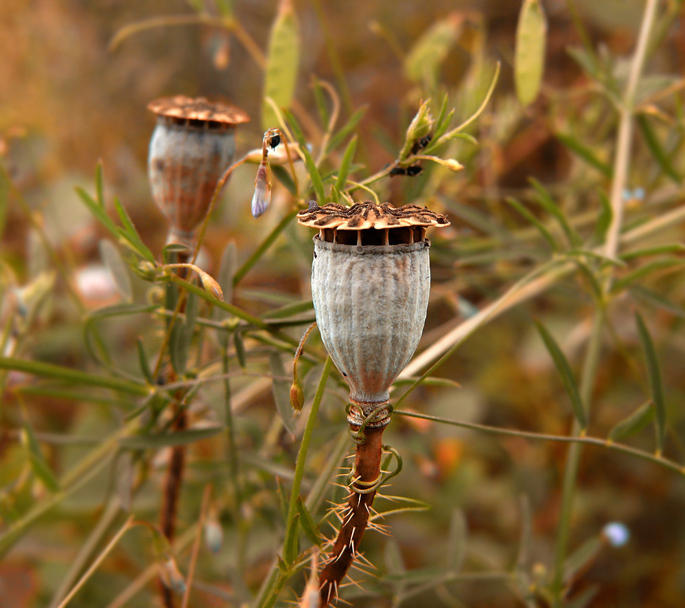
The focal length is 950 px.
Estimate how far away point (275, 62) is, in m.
0.13
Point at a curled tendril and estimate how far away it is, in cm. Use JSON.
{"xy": [380, 477], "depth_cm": 9.0}
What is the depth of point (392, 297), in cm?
8.1
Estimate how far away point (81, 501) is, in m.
0.16
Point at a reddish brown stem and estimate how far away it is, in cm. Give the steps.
Location: (353, 516)
Opposite edges: (325, 606), (379, 428)
Span in the image = √((379 - 325)² + (606 - 428)²) = 186 px
True span ≈ 1.7 cm
Distance = focal length · true span / span in the image = 950 · 1.7 / 186 = 8.7 cm
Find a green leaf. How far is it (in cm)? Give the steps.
Location: (654, 379)
Opposite edges: (639, 313), (659, 452)
Span in the image = √((659 - 639)² + (452 - 313)²) = 140 px
True span ≈ 1.7 cm
Distance = focal length · true span / span in the image = 950 · 1.7 / 140 = 11.5 cm
